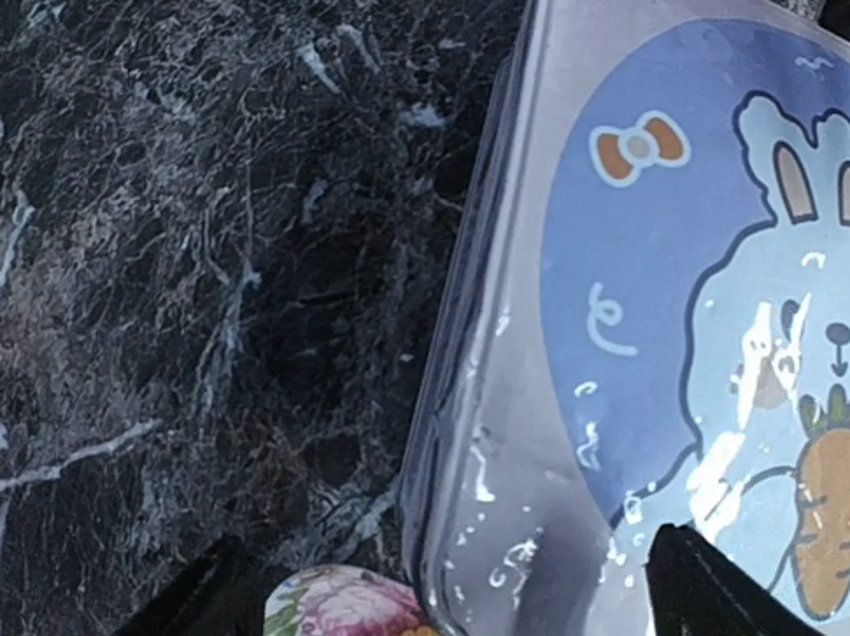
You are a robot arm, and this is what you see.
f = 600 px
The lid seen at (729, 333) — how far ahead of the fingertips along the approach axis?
Close to 3.9 centimeters.
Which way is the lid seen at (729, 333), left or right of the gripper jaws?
For the lid seen at (729, 333), it's right.
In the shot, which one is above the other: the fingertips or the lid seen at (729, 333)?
In the shot, the lid seen at (729, 333) is above the fingertips.
